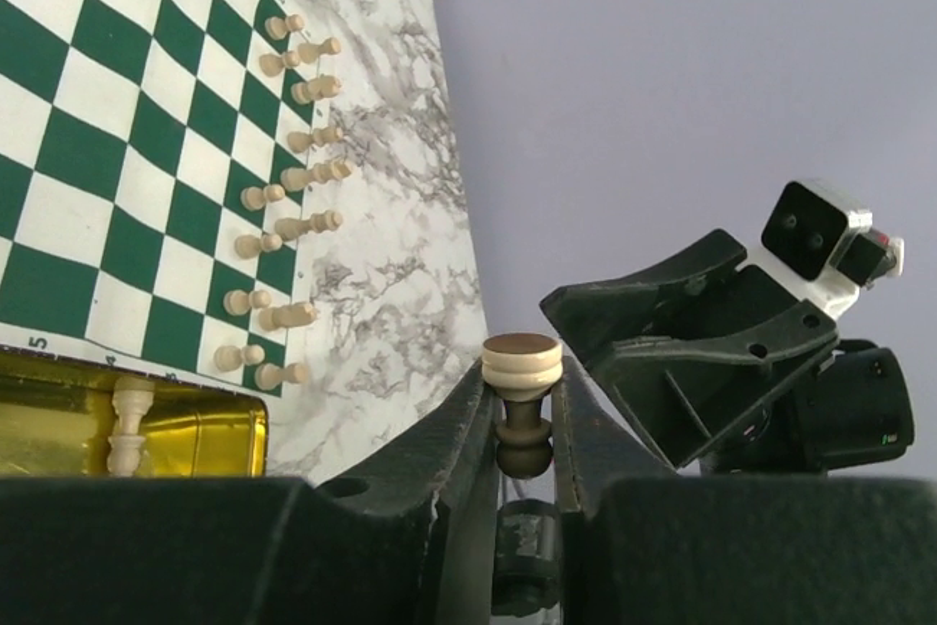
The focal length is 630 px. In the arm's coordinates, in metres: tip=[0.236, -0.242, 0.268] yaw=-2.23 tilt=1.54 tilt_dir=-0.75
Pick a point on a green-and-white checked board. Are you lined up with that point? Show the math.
Green-and-white checked board: at (120, 117)
Spot straight below the gripper: left of the image
Error right in the image ~ 0.022 m
Error up in the image ~ 0.199 m
Image right, in the arm's axes = (cos(yaw), sin(yaw)) = (cos(-2.23), sin(-2.23)) = (-0.612, -0.790)
Image up, in the arm's axes = (-sin(yaw), cos(yaw)) = (0.790, -0.612)
Move = error right * image right + error up * image up = 0.022 * (-0.612, -0.790) + 0.199 * (0.790, -0.612) = (0.144, -0.139) m
Target = tip + move = (0.236, -0.242) + (0.144, -0.139) = (0.380, -0.381) m
Distance to move = sqrt(0.144**2 + (-0.139)**2) = 0.200 m
Lined up (within 0.02 m)? 0.200 >= 0.02, so no
